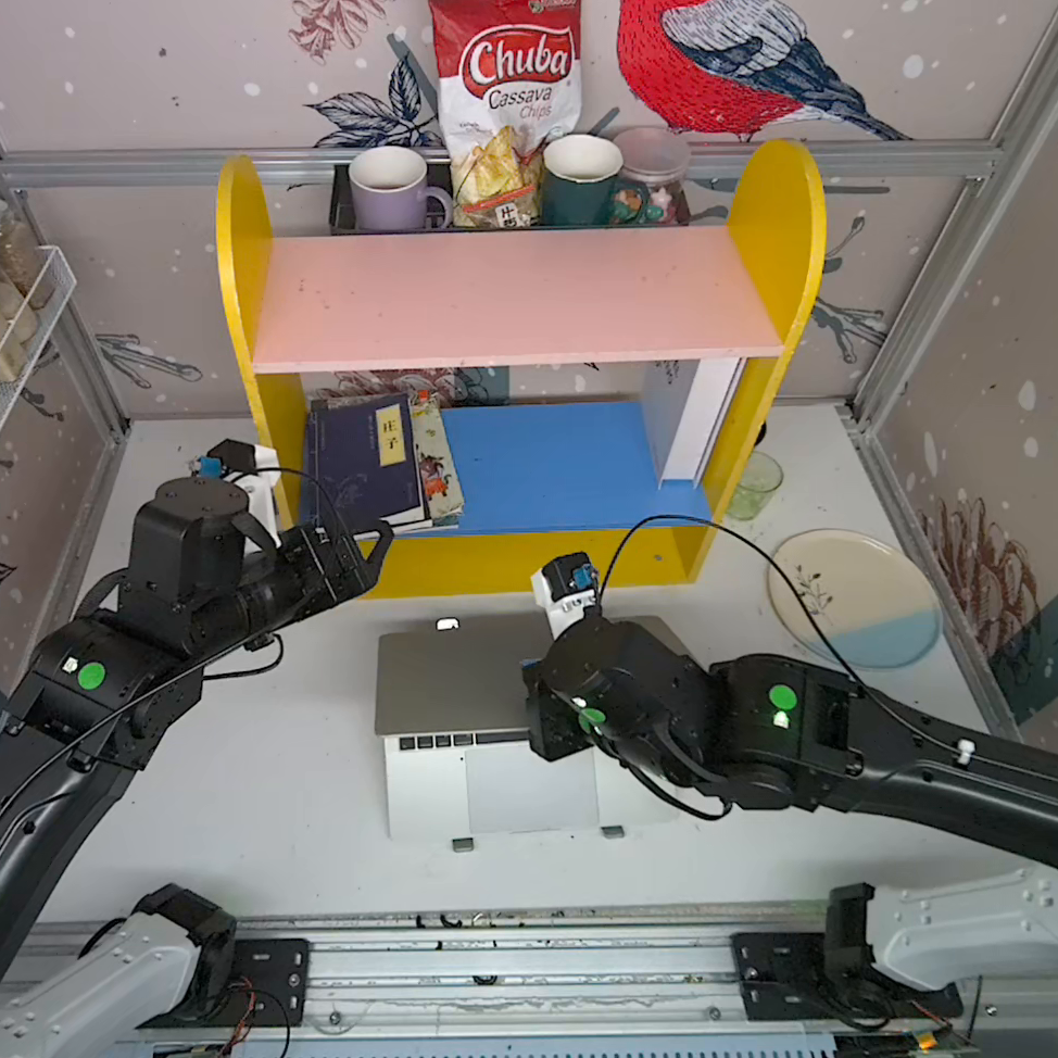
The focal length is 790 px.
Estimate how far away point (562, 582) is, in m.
0.592
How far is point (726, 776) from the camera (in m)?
0.460
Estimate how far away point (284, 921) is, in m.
0.795
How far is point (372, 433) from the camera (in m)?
0.967
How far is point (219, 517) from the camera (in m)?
0.475
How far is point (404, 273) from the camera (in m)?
0.806
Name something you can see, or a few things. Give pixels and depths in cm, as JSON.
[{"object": "green drinking glass", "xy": [759, 478], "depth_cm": 110.5}, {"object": "dark green mug", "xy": [579, 177], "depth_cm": 80.8}, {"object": "glass candy jar", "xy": [655, 158], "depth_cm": 85.8}, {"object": "white grey book", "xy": [706, 411], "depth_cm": 86.5}, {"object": "red Chuba chips bag", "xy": [507, 58], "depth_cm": 79.4}, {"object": "purple mug", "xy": [392, 193], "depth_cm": 82.6}]
